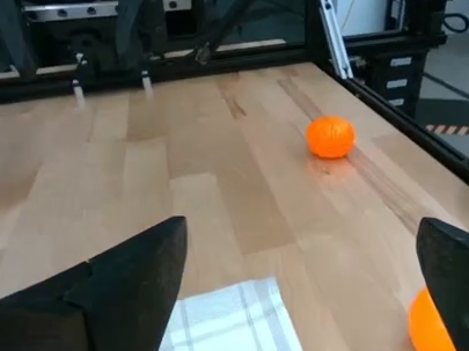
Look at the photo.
Set the gripper width for the orange toy fruit seen at (330, 131): how wide is it?
Options: 0.112 meters | 0.011 meters | 0.051 meters | 0.023 meters
0.051 meters
Which is nearer to the camera, would you say: the cloth seen at (229, 335) or the orange toy fruit seen at (330, 131)?
Options: the orange toy fruit | the cloth
the cloth
